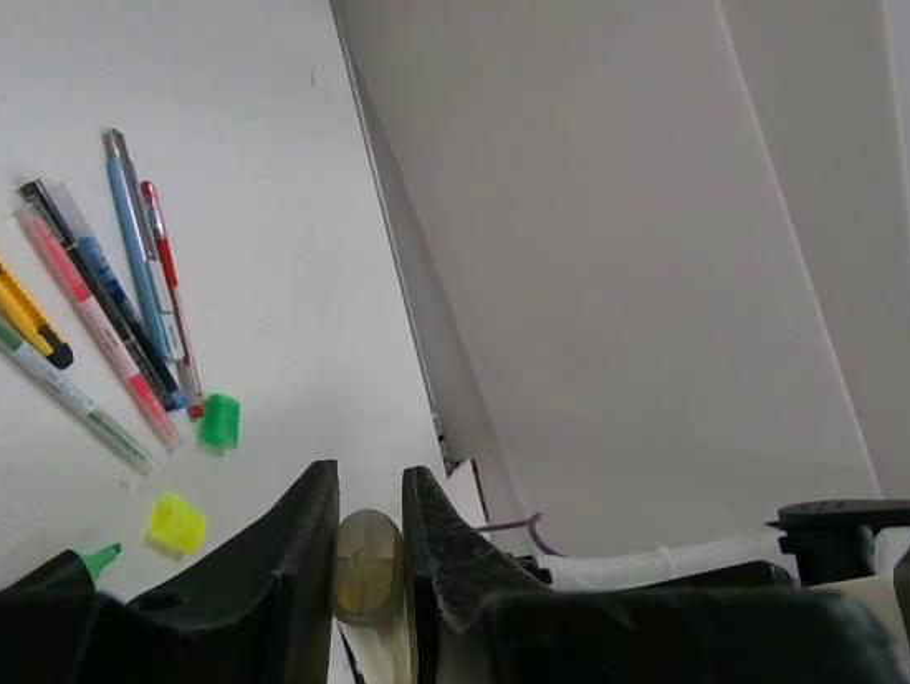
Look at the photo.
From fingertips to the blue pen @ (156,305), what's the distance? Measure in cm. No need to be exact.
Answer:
28 centimetres
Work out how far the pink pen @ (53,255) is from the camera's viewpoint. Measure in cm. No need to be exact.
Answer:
33 centimetres
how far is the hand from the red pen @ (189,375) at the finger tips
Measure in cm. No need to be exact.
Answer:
29 centimetres
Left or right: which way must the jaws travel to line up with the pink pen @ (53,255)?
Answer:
left
